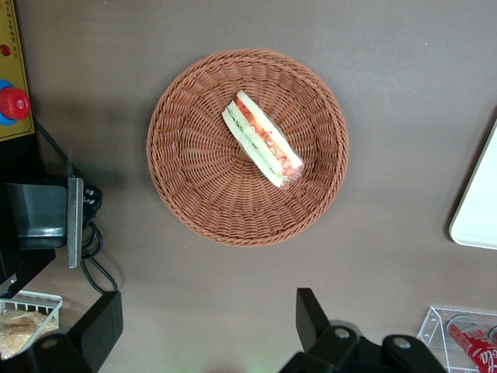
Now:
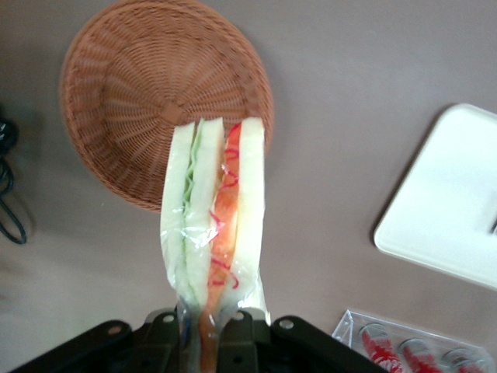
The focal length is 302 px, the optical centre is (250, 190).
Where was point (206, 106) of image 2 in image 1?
hidden
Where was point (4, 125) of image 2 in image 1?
[92, 191]
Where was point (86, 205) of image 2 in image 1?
[170, 250]
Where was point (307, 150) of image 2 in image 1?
[374, 162]
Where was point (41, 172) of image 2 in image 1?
[125, 227]
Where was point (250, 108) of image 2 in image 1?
[319, 134]
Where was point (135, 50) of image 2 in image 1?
[206, 101]
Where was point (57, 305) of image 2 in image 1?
[150, 347]
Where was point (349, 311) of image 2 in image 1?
[432, 308]
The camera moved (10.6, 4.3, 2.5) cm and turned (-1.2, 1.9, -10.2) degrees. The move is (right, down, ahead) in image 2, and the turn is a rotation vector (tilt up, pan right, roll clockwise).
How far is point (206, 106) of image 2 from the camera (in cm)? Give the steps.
Same point in image 1: hidden, so can't triangulate
Depth by eye ≈ 44.5 cm
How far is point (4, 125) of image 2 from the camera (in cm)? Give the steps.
Same point in image 1: (92, 191)
Lens distortion: small
Without the rotation = (92, 191) rotated by (1.2, -1.9, 10.2) degrees = (82, 155)
Disparity in x = 82 - 4 = 78 px
Pixels from centre = 82 - 250 = -168 px
Depth = (focal length * move right - pixels from centre * move ahead) / disparity = (302 * 10.6 - (-168) * 2.5) / 78 = (3201.2 - (-420)) / 78 = 3621.2 / 78 = 46.4 cm
